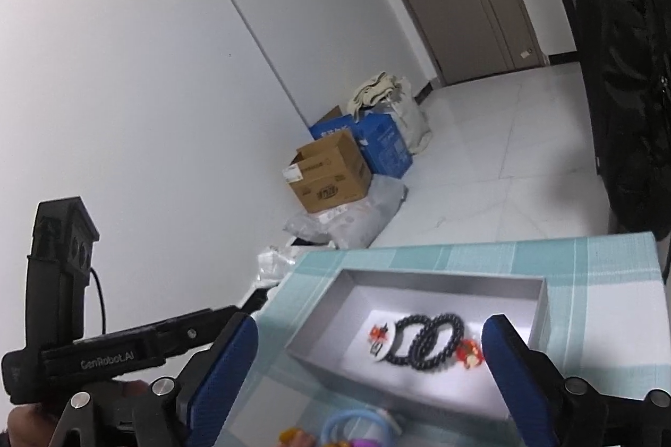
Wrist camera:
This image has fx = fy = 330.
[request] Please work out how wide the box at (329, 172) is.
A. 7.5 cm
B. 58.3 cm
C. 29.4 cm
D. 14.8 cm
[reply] C
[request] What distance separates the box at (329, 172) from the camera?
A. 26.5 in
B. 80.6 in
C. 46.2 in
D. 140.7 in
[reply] C
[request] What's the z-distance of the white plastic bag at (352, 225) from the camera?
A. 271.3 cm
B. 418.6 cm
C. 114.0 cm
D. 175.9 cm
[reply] C
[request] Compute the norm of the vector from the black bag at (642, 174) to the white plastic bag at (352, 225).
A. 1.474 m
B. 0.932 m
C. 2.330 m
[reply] B
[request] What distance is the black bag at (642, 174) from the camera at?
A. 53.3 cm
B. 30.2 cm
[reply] B
